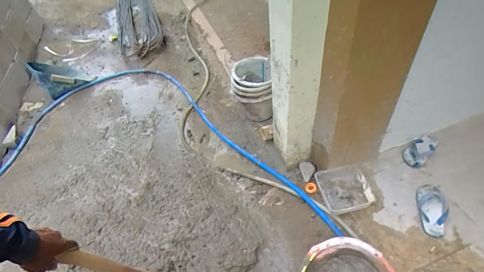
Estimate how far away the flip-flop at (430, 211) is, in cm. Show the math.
Edge pixels: (427, 184), (440, 237)
Physical span: about 22.5 cm
Span in the image = sqrt((440 - 427)^2 + (237 - 184)^2) = 55 px
Focal length: about 280 px
Depth = focal length * physical span / span in the image = 280 * 22.5 / 55 = 114.5 cm
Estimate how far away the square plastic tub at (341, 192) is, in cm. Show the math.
Edge pixels: (323, 201), (370, 184)
Physical span: about 22.0 cm
Span in the image = sqrt((370 - 323)^2 + (201 - 184)^2) = 50 px
Depth = focal length * physical span / span in the image = 280 * 22.0 / 50 = 123.2 cm
